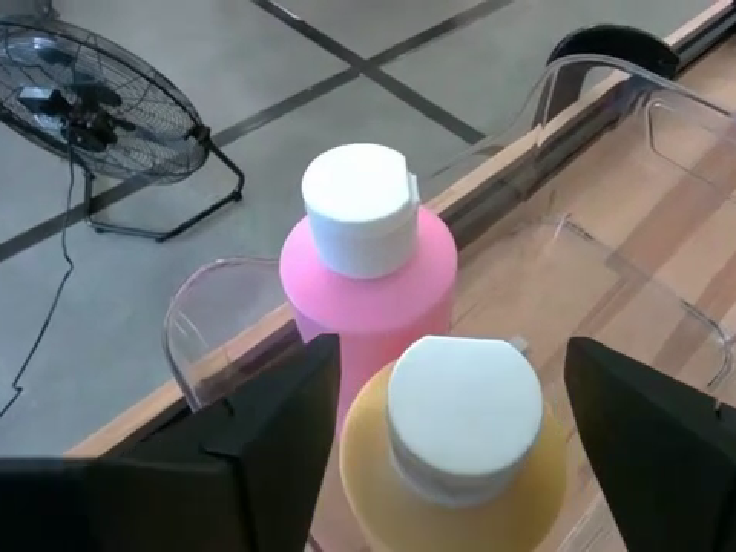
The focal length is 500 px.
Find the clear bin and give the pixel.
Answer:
(684,169)

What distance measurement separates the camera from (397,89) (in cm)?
187.6

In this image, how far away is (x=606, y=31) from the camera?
1.217ft

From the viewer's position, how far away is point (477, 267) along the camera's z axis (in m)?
0.306

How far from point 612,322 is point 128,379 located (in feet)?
3.872

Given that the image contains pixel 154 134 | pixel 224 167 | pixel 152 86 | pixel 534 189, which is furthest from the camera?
pixel 224 167

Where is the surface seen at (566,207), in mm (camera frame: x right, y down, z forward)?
(136, -47, 329)

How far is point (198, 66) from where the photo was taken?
6.681 feet

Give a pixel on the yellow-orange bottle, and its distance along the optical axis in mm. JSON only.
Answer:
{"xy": [451, 445], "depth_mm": 78}

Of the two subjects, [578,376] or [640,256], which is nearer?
[578,376]

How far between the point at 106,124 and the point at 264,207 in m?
0.448

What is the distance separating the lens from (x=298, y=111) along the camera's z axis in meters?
1.823

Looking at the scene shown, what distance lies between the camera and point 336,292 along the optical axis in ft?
0.418

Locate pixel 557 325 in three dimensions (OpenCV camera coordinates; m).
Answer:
(0.109, 0.029, 0.276)

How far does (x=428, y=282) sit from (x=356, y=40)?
7.271 feet

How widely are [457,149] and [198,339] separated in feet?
4.907

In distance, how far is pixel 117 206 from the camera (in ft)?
5.106

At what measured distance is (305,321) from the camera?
0.441 ft

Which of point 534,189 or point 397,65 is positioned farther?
point 397,65
